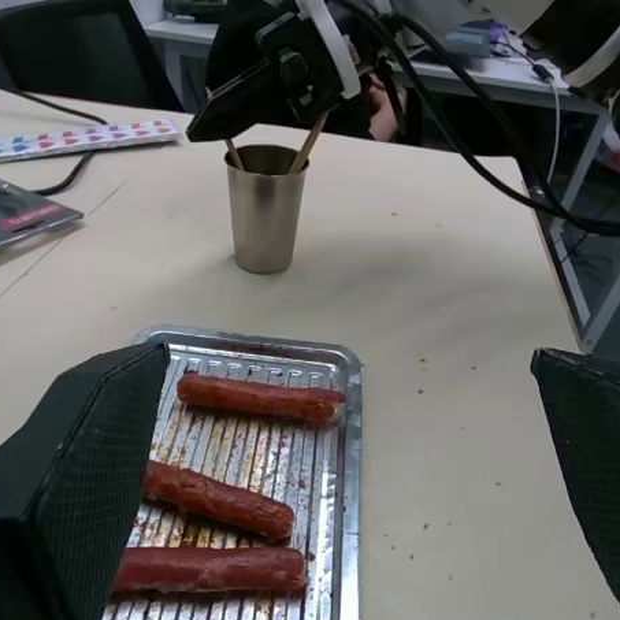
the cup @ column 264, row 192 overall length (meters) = 0.108
